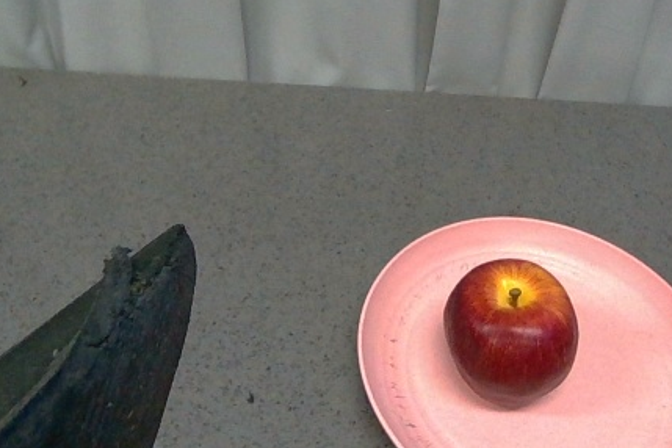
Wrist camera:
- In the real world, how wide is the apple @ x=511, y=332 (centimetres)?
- 7.3 cm
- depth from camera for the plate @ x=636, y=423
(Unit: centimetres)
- 37.2 cm
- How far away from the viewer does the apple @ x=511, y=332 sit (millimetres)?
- 342 mm
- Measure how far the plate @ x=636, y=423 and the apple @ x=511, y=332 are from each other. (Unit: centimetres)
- 10.8 cm
